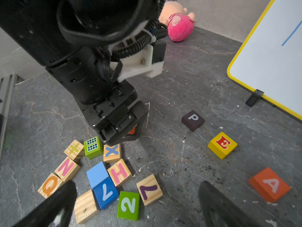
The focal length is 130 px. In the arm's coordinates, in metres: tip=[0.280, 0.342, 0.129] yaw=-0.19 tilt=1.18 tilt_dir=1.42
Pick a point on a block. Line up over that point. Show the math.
Block: pixel (269, 184)
Going straight down, the gripper lands at: (148, 207)
Gap right in the image ~ 0.165 m
Gap up in the image ~ 0.022 m
Image right, in the arm's axes = (cos(yaw), sin(yaw)) = (cos(-0.19), sin(-0.19)) = (0.982, -0.189)
Image up, in the arm's axes = (-sin(yaw), cos(yaw)) = (0.189, 0.982)
Move = gap right * image right + gap up * image up = 0.165 * (0.982, -0.189) + 0.022 * (0.189, 0.982) = (0.166, -0.010) m
Target = tip + move = (0.280, 0.342) + (0.166, -0.010) = (0.446, 0.332) m
Length of the move = sqrt(0.166**2 + (-0.010)**2) = 0.166 m
Already lined up (within 0.02 m)? 0.166 >= 0.02, so no
